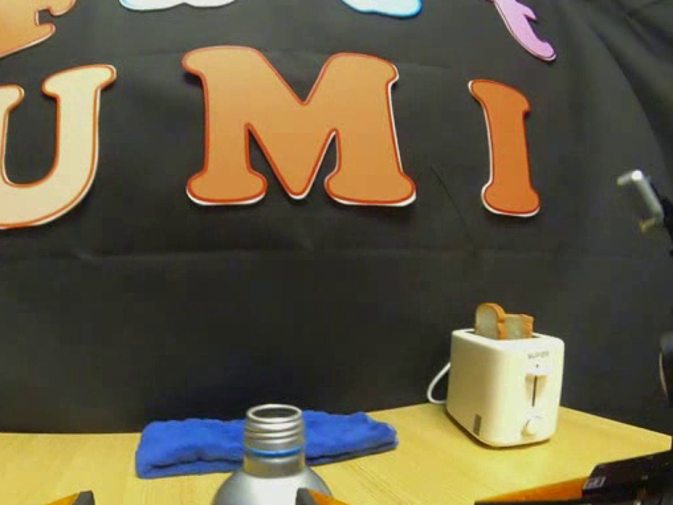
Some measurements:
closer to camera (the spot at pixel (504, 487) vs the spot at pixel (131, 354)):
the spot at pixel (504, 487)
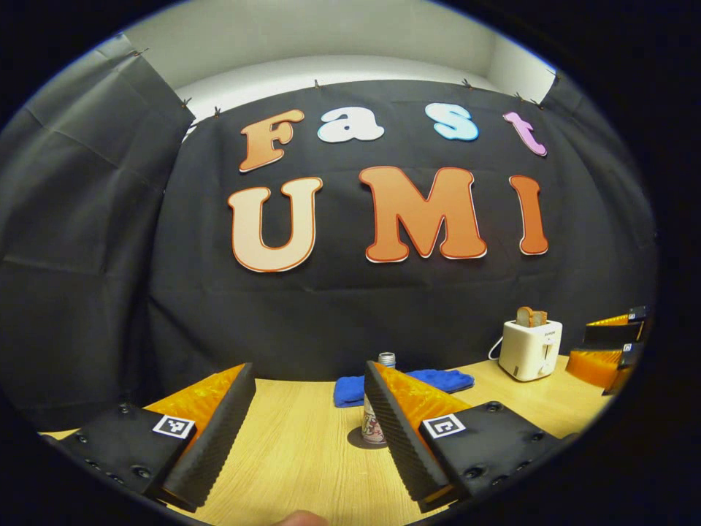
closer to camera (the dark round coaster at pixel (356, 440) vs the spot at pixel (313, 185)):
the dark round coaster at pixel (356, 440)
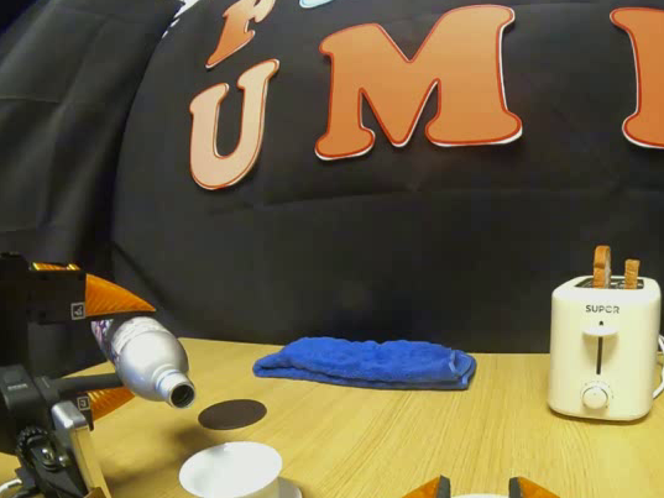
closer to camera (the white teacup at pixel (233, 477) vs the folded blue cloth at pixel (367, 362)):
the white teacup
